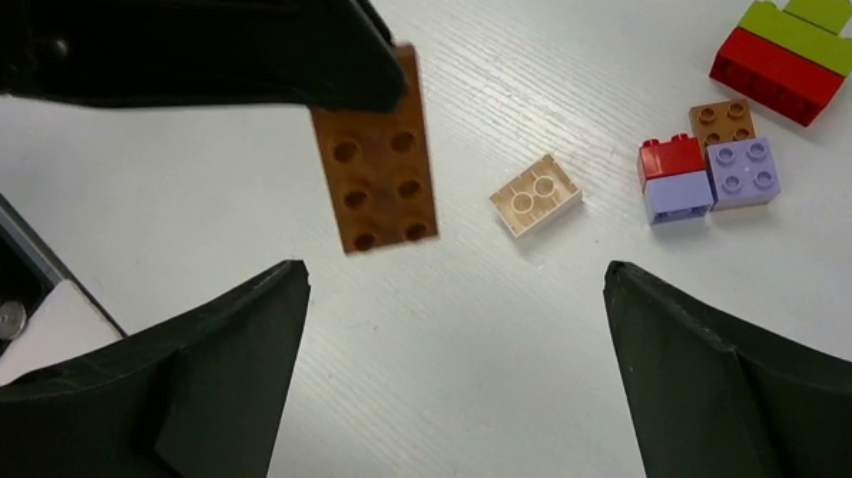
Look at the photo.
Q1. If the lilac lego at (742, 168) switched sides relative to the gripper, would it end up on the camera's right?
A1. No

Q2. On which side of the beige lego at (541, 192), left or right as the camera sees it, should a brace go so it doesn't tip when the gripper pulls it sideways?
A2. Left

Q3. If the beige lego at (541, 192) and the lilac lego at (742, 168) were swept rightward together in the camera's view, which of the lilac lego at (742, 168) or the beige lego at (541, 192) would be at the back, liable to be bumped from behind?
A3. The beige lego

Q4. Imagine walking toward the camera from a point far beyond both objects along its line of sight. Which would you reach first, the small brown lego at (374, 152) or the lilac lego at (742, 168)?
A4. The lilac lego

